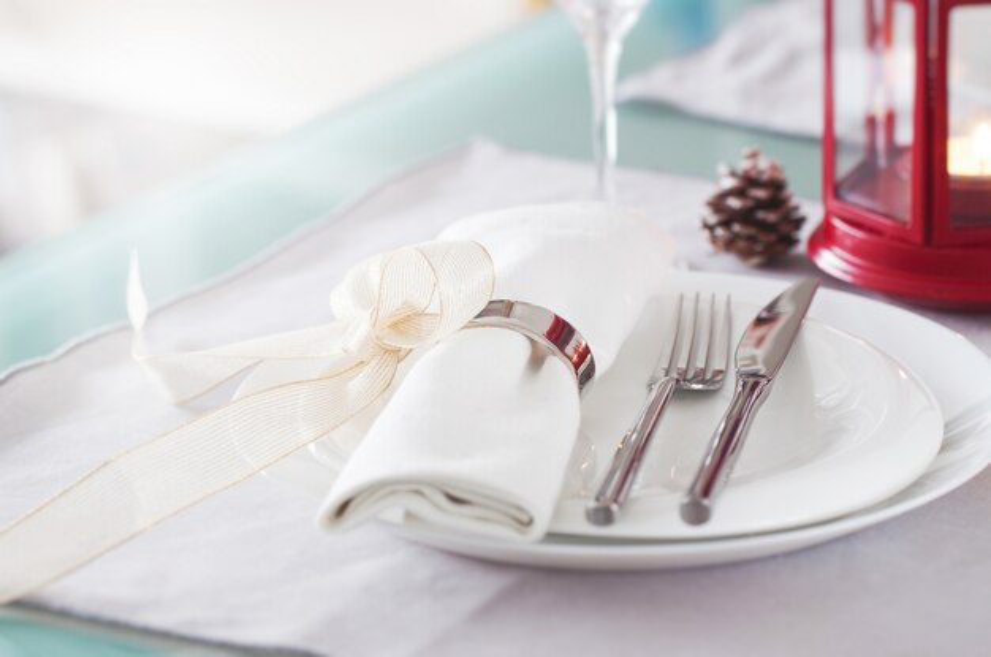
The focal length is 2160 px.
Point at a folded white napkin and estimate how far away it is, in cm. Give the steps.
Position in the image: (493, 382)
Endpoints: (407, 518), (626, 211)
Apparent size = √((626 - 407)² + (518 - 211)²) = 377 px
Real size ≈ 13.8 cm
Distance from the camera = focal length · real size / apparent size = 2160 · 13.8 / 377 = 79.1 cm
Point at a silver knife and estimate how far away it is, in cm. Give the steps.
Position in the image: (747, 393)
Endpoints: (691, 523), (804, 279)
Apparent size = √((804 - 691)² + (523 - 279)²) = 269 px
Real size ≈ 10.6 cm
Distance from the camera = focal length · real size / apparent size = 2160 · 10.6 / 269 = 85.1 cm
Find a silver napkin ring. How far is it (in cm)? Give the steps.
Position in the image: (542, 333)
Endpoints: (488, 303), (594, 364)
Apparent size = √((594 - 488)² + (364 - 303)²) = 122 px
Real size ≈ 4.8 cm
Distance from the camera = focal length · real size / apparent size = 2160 · 4.8 / 122 = 85.0 cm
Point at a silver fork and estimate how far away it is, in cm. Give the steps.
Position in the image: (659, 396)
Endpoints: (592, 523), (727, 296)
Apparent size = √((727 - 592)² + (523 - 296)²) = 264 px
Real size ≈ 10.6 cm
Distance from the camera = focal length · real size / apparent size = 2160 · 10.6 / 264 = 86.7 cm
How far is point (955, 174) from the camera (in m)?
0.96
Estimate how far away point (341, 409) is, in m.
0.82
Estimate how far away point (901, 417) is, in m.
0.81
